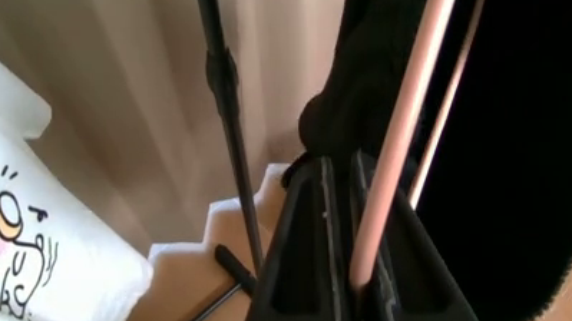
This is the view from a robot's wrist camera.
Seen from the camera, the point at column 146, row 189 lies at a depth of 104.3 centimetres.
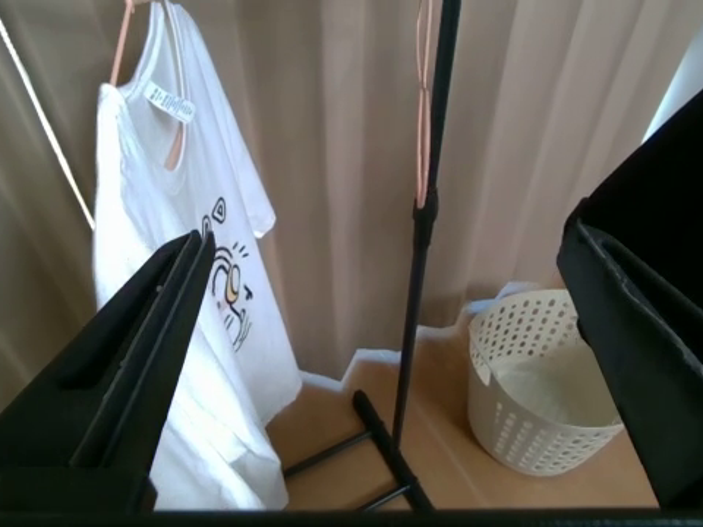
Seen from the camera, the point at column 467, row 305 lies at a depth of 145.3 centimetres.
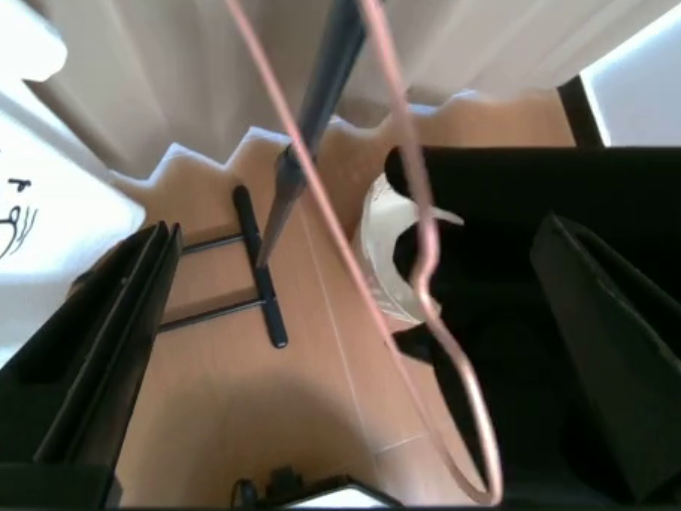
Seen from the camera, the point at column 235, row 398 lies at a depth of 112.5 centimetres.
